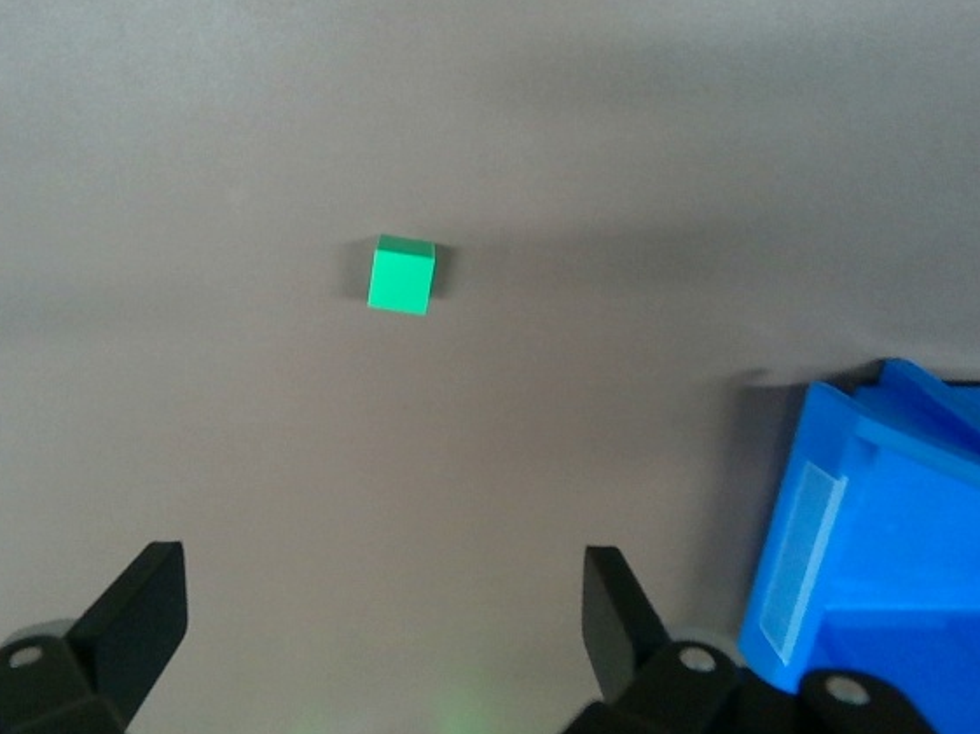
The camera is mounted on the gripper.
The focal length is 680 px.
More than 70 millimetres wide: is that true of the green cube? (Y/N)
N
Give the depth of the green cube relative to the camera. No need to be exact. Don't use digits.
three hundred eighty-seven millimetres
